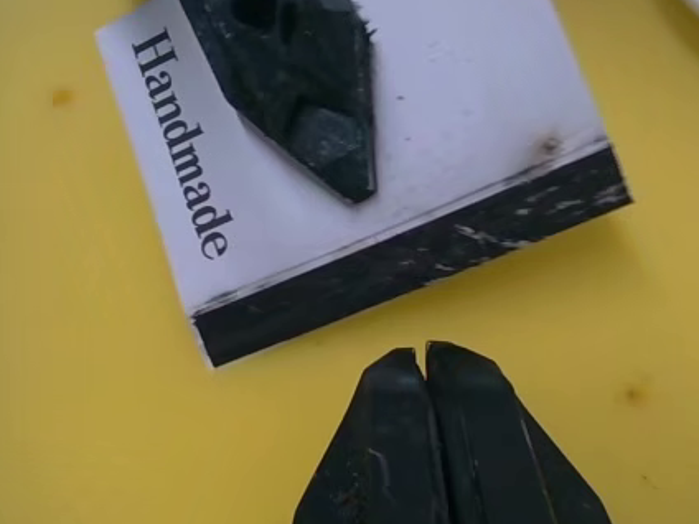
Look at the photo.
1. Camera-wise, the spot at (x=223, y=336) or the spot at (x=553, y=500), which is closer?
That would be the spot at (x=553, y=500).
2. Where along the depth axis is the dark striking strip at (x=419, y=261), counting from the camera?
Estimated at 11.5 cm.
3. how far away is the spot at (x=170, y=5) from the camera in this shot
13.4 cm from the camera.
4. The spot at (x=284, y=191) from the dark striking strip at (x=419, y=261), distance?
Somewhere around 2.9 cm.
5. Depth to the spot at (x=506, y=0), please.
Close to 11.3 cm.
